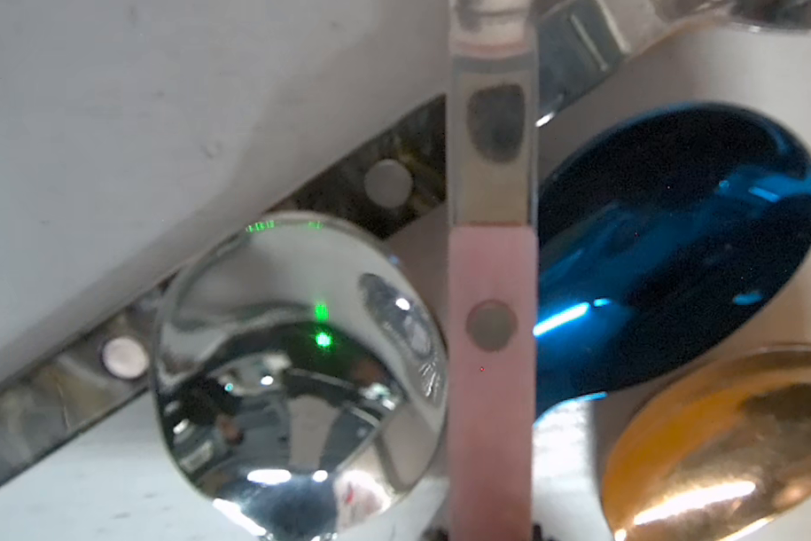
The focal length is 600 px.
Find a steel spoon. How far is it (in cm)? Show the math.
Pixel: (743, 438)
Opposite edges: (653, 397), (756, 528)
Apparent size = √((756 - 653)² + (528 - 397)²) = 167 px
Physical size ≈ 2.7 cm
Depth = focal length × physical size / apparent size = 600 × 2.7 / 167 = 9.7 cm
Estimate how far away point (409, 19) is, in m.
0.085
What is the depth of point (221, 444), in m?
0.080
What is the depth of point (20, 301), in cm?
9.3
